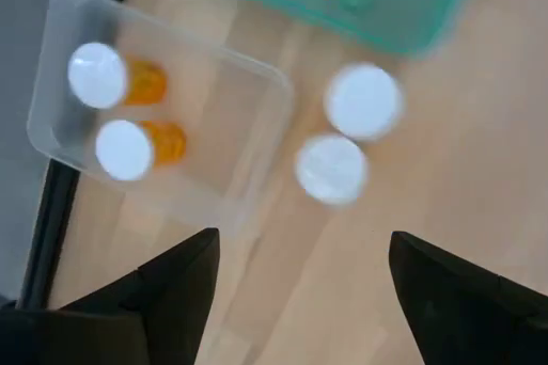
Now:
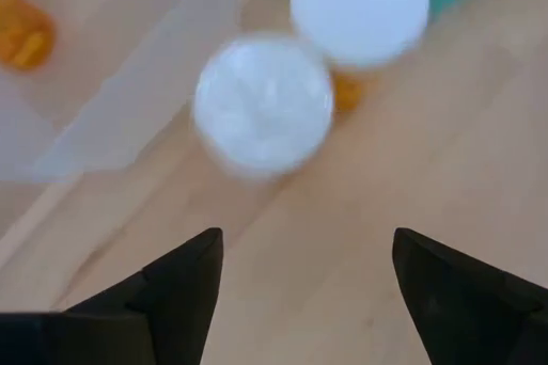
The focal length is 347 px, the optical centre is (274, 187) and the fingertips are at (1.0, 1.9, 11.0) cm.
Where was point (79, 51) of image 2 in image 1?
[203, 141]
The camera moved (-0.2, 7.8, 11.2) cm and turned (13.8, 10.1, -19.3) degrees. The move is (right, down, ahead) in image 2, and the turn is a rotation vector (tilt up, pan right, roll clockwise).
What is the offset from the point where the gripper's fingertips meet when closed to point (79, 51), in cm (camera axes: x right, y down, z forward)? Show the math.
In image 1: (203, 141)
Lens distortion: small
Without the rotation = (203, 141) rotated by (-13.8, -10.1, 19.3) degrees = (144, 191)
Parallax in y = 191 − 51 = 140 px
Pixels from centre = 191 − 187 = 4 px
Depth = (focal length × move down − pixels from centre × move ahead) ÷ parallax = (347 × 7.8 − 4 × 11.2) ÷ 140 = (2706.6 − 44.8) ÷ 140 = 2661.8 ÷ 140 = 19.0 cm
Right of the camera ≈ -10.8 cm
Down from the camera ≈ -7.6 cm
Offset = (right, down, depth) − fingertips = (-10.8, -7.6, 19.0) − (1.0, 1.9, 11.0) = (-11.8, -9.5, 8.0) cm
Between the fingers? no
